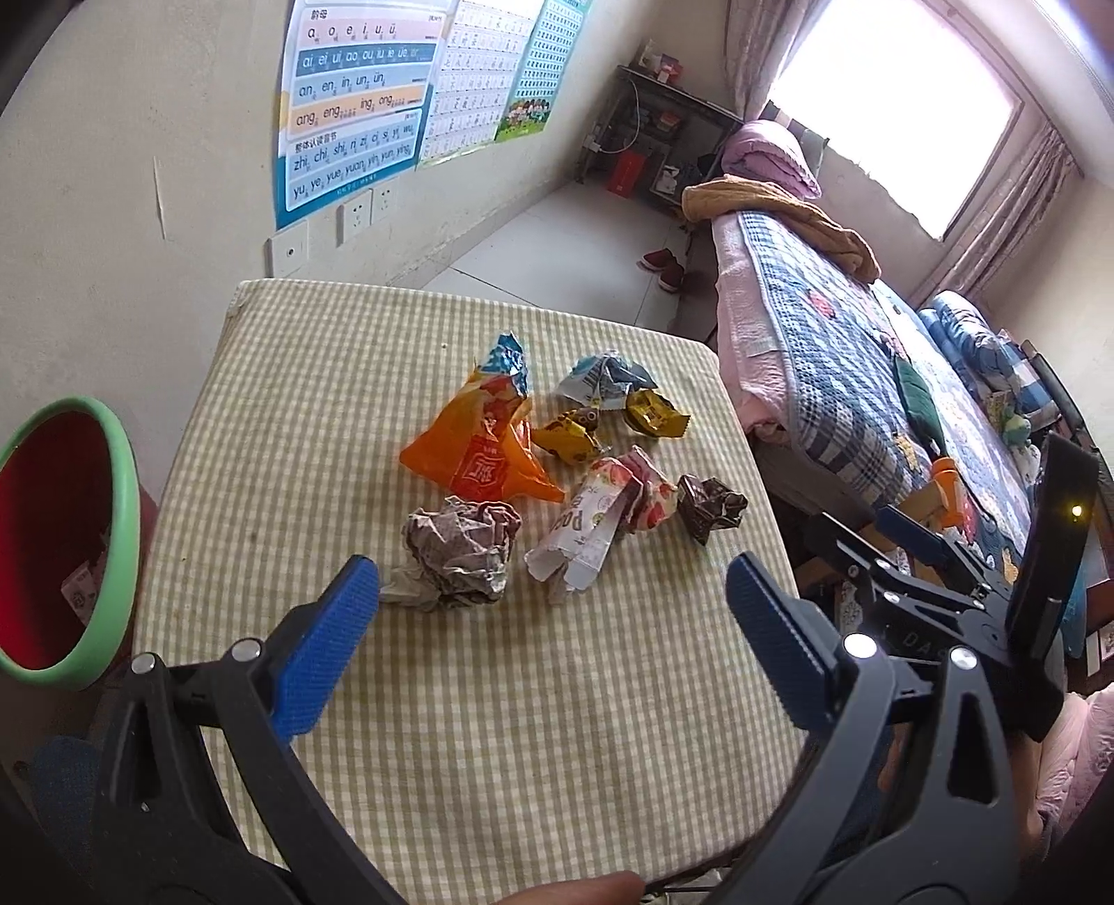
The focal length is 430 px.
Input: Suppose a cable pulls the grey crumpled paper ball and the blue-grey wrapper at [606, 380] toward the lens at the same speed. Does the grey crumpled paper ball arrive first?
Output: yes
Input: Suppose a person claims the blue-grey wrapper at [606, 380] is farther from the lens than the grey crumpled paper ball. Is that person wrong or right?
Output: right
